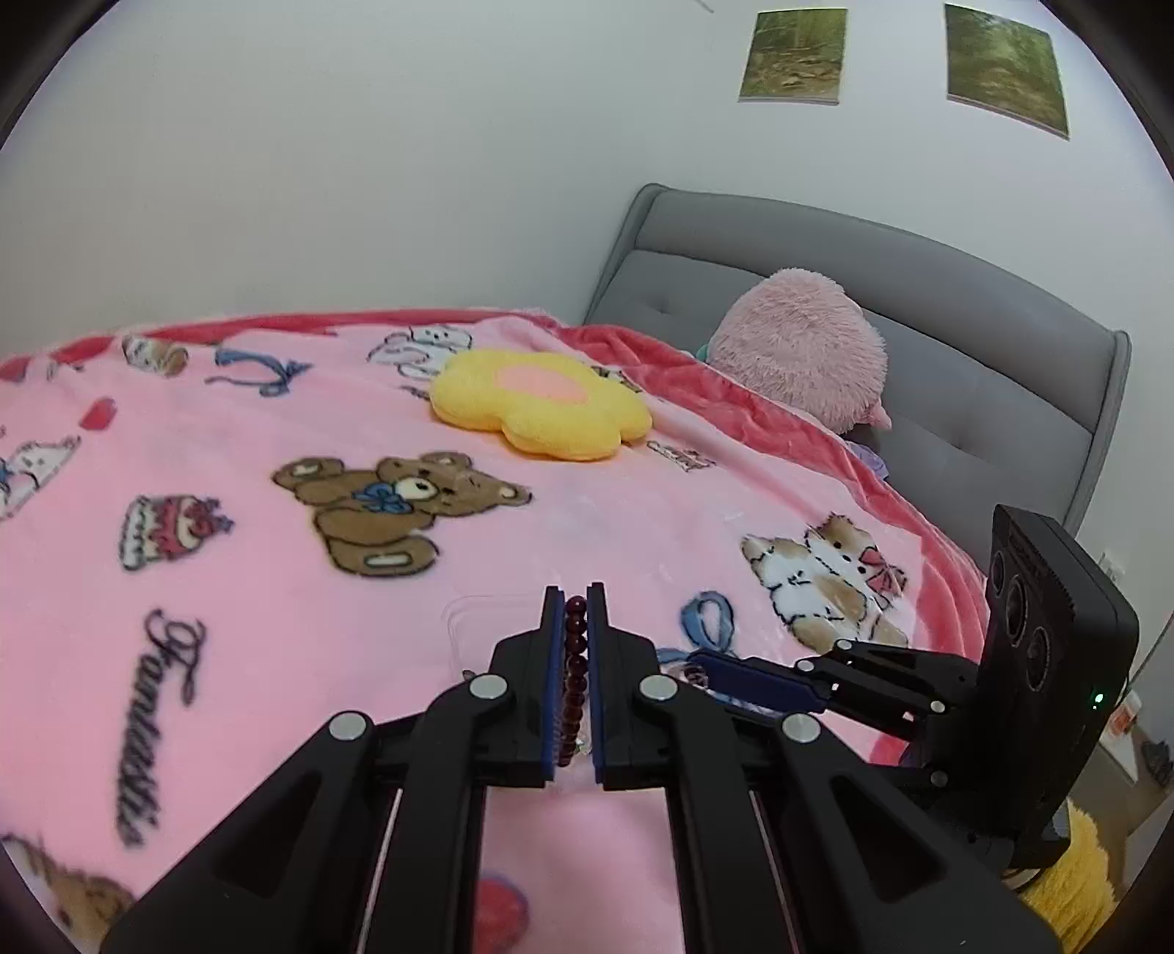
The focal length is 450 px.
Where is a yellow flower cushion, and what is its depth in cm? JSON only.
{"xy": [552, 405], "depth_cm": 55.4}
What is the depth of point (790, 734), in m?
0.062
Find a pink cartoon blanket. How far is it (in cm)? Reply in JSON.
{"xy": [250, 538], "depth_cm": 27.5}
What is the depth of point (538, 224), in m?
1.204
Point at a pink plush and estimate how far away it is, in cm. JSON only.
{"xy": [797, 343], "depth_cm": 81.1}
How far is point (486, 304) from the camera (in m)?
1.250
